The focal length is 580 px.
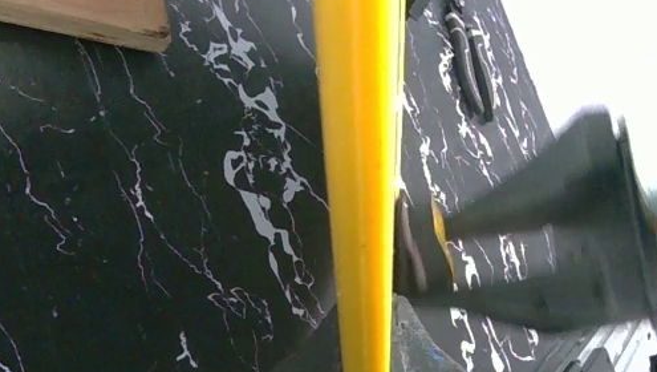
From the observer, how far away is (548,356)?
49.1 cm

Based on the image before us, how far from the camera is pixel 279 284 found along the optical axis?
0.292 metres

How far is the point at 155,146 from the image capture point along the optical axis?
269 mm

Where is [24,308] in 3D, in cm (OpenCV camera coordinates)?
(-10.4, 4.3, 20.4)

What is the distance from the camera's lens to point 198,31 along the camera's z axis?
316 millimetres

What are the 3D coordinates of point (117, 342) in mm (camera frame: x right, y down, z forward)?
(-80, 60, 222)

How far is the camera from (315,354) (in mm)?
99

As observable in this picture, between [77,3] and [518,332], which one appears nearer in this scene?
[77,3]

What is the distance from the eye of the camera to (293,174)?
1.084ft

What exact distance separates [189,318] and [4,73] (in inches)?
4.64

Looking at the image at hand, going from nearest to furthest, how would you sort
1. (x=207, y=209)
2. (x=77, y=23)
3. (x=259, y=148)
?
(x=77, y=23)
(x=207, y=209)
(x=259, y=148)

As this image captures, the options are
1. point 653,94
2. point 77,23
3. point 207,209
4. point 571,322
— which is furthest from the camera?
point 653,94

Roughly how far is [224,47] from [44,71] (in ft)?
0.344

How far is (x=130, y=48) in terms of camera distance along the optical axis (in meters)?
0.280

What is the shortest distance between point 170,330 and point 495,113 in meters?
0.446

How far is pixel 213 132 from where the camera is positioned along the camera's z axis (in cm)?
29.8

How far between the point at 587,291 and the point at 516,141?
442 millimetres

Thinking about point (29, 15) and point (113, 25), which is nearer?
point (29, 15)

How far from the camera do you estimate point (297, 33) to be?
383mm

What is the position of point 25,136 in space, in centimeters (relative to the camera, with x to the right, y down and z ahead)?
(-11.3, -1.8, 22.8)

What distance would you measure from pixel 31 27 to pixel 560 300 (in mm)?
235

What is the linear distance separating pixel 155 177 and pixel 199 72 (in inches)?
2.74

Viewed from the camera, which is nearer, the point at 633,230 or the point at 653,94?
the point at 633,230
